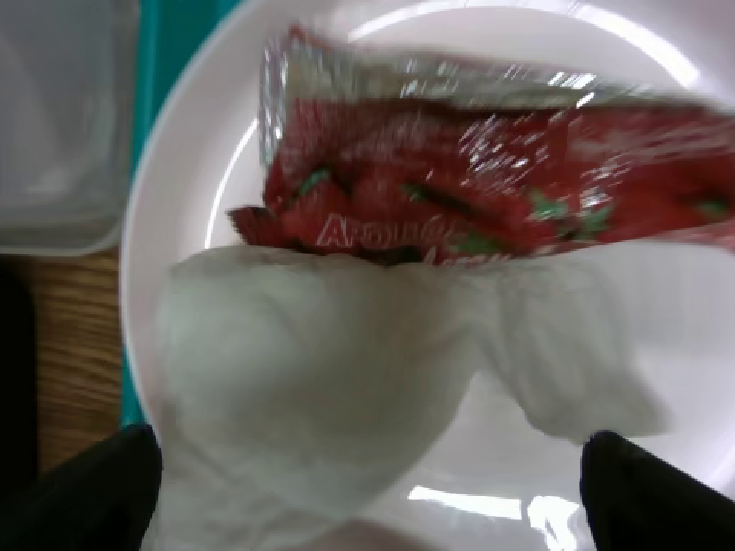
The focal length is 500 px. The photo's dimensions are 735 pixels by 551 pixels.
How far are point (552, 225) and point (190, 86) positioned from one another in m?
0.096

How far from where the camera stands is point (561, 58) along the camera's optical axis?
0.423 feet

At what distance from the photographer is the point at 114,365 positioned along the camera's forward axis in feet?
0.564

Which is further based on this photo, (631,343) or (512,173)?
(631,343)

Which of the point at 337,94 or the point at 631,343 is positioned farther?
the point at 631,343

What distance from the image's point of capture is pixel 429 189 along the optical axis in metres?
0.111

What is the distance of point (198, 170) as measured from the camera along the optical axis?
139 millimetres

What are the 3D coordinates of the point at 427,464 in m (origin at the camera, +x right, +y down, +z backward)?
(0.018, 0.057, -0.149)

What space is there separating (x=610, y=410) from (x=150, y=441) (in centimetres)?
11.8

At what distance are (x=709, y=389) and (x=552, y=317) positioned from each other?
0.151 feet

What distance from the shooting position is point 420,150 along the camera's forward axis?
0.110 meters

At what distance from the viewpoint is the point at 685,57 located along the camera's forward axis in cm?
11.8

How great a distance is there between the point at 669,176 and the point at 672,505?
6.9 centimetres

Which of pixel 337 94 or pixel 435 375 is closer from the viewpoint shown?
pixel 337 94

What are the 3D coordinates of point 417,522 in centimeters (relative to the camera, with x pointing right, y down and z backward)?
(1.5, 7.5, -15.1)

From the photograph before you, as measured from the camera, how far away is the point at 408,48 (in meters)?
0.132

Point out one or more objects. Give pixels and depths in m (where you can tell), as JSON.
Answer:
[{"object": "crumpled white tissue", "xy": [340, 381]}, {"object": "red wrapper", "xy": [525, 169], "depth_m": 0.106}]

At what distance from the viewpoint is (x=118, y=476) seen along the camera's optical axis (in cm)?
8.1
